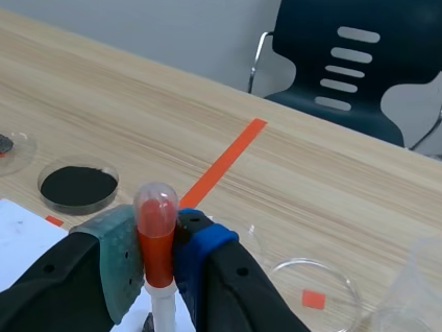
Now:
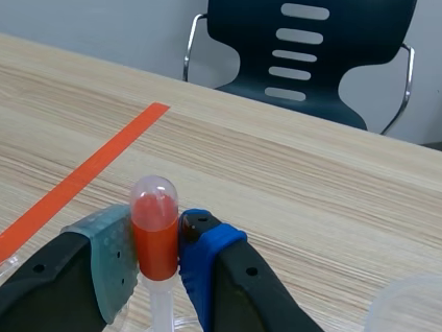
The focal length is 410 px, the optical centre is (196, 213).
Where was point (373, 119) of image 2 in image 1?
[409, 131]
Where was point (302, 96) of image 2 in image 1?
[348, 106]
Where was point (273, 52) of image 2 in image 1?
[326, 67]
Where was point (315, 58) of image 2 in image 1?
[363, 75]
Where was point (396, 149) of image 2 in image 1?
[429, 165]
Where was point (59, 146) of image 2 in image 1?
[198, 147]
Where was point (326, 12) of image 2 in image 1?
[377, 36]
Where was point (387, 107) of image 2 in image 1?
[423, 119]
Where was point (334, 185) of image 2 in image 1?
[384, 187]
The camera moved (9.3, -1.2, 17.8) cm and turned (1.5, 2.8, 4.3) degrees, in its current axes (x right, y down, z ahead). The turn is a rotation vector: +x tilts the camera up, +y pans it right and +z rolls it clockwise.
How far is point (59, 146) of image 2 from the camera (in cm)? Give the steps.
Same point in image 1: (198, 147)
Lens distortion: small
Corrected for the turn = (198, 147) rotated by (-1.5, -2.8, -4.3) degrees = (173, 159)
Shift in x = 173 - 59 = 114 px
Pixels from centre = 173 - 196 = -23 px
Depth = (focal length · move right - pixels from centre · move ahead) / shift = (410 · 9.3 - (-23) · 17.8) / 114 = (3813 - (-409.4)) / 114 = 4222.4 / 114 = 37.0 cm
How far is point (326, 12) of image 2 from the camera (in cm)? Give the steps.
Same point in image 1: (377, 36)
Lens distortion: small
Corrected for the turn = (377, 36) rotated by (-1.5, -2.8, -4.3) degrees = (339, 40)
Shift in y = 40 - 12 = 28 px
Pixels from centre = 40 - 213 = -173 px
Depth = (focal length · move down - pixels from centre · move ahead) / shift = (410 · (-1.2) - (-173) · 17.8) / 28 = (-492 - (-3079.4)) / 28 = 2587.4 / 28 = 92.4 cm
